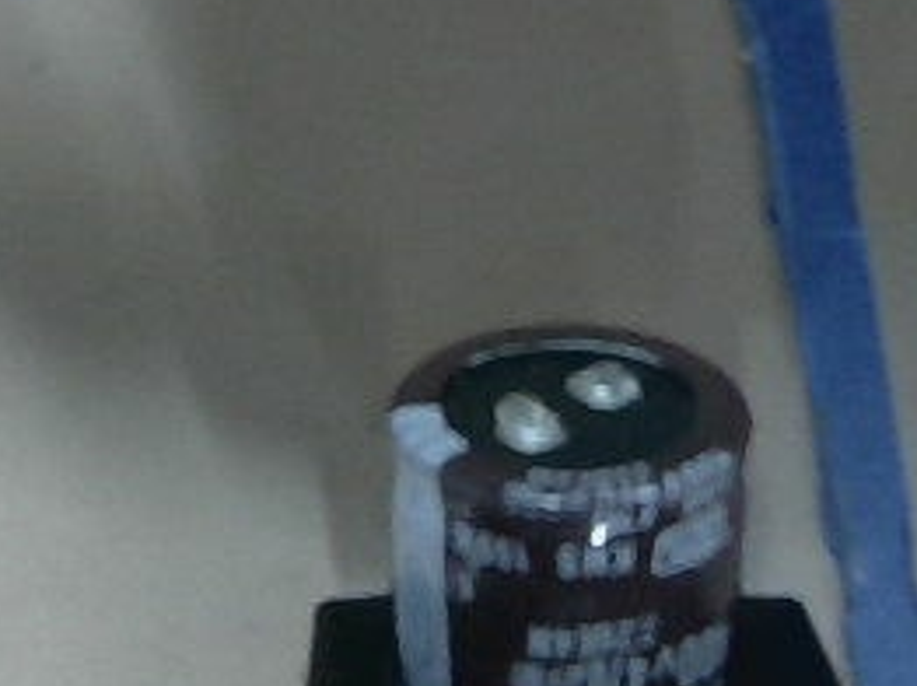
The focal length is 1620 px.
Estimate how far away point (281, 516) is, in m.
0.173
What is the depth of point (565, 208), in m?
0.162
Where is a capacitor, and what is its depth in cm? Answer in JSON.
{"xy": [572, 460], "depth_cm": 12.9}
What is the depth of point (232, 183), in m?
0.161
